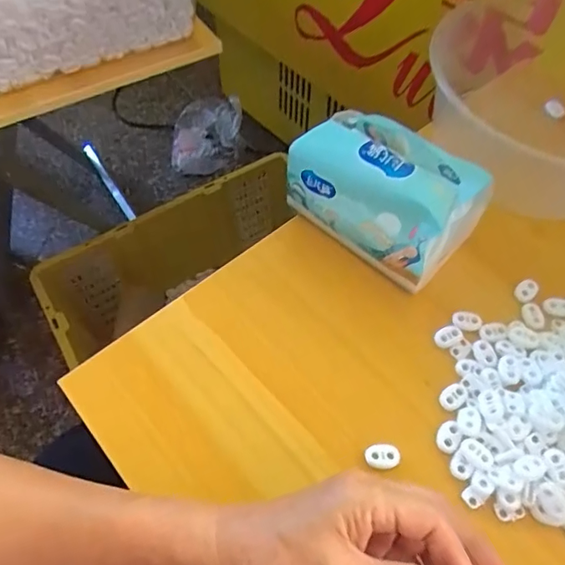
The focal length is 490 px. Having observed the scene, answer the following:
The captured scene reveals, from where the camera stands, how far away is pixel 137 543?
27.0cm

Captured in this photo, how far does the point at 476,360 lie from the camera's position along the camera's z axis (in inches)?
14.59

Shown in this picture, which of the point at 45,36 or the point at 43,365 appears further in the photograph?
the point at 43,365

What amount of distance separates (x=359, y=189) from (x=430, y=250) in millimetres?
70

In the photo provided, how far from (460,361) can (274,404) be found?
144 mm

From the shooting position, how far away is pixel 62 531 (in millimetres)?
279

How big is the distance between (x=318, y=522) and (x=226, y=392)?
5.67 inches

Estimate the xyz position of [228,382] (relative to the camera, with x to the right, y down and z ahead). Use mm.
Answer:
(-42, 77, 382)

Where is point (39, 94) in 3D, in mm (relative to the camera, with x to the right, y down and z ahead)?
(-261, -202, 532)

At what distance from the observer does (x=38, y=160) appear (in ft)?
3.947

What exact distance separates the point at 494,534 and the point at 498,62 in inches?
20.86

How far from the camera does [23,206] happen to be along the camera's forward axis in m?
1.081

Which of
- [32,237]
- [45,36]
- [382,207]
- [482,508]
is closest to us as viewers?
[482,508]

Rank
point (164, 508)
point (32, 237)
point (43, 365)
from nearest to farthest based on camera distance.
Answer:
point (164, 508) < point (43, 365) < point (32, 237)

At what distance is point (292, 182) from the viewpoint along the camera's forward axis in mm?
416

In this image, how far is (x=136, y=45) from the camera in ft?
1.842

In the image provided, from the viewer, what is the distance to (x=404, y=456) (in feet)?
1.127

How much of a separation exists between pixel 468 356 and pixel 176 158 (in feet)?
3.040

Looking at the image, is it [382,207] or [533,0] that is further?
[533,0]

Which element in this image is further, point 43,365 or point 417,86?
point 43,365

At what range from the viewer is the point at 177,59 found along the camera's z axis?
57.7 centimetres

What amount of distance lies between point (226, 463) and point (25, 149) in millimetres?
1097

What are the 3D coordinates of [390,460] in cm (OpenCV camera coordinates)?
(7.3, 12.0, 33.4)
